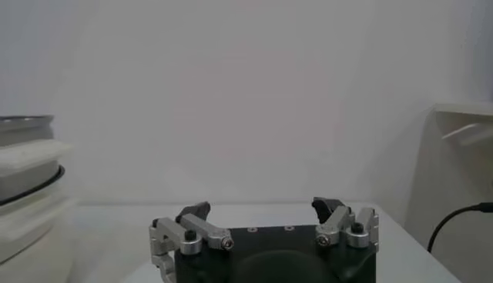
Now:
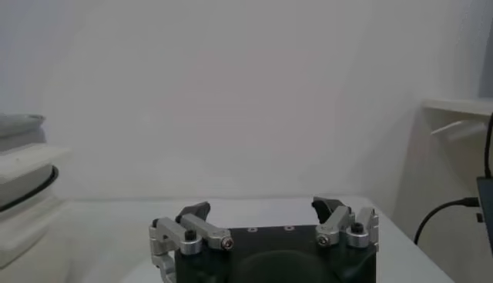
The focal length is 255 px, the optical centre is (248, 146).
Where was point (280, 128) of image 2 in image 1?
[286, 131]
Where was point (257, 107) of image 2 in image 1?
[264, 110]
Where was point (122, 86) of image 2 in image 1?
[131, 89]
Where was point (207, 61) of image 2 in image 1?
[214, 64]
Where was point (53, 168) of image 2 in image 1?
[60, 167]
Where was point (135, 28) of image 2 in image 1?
[144, 33]
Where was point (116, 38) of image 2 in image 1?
[126, 43]
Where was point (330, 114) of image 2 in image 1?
[337, 117]
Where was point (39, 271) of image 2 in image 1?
[42, 268]
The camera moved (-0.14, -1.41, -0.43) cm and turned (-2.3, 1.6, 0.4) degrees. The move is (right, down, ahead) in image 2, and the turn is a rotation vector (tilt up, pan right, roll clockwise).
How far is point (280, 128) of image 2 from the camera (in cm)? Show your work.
In image 1: (286, 131)
Lens distortion: small
Without the rotation = (286, 131) rotated by (2.3, -1.6, -0.4) degrees = (279, 121)
Parallax in y = 121 − 128 = -7 px, too small to triangulate
Depth by eye ≈ 54.2 cm
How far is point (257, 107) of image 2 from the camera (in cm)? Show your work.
In image 1: (264, 110)
Lens distortion: small
Without the rotation = (264, 110) rotated by (2.3, -1.6, -0.4) degrees = (257, 99)
Parallax in y = 99 − 107 = -8 px, too small to triangulate
Depth by eye ≈ 53.0 cm
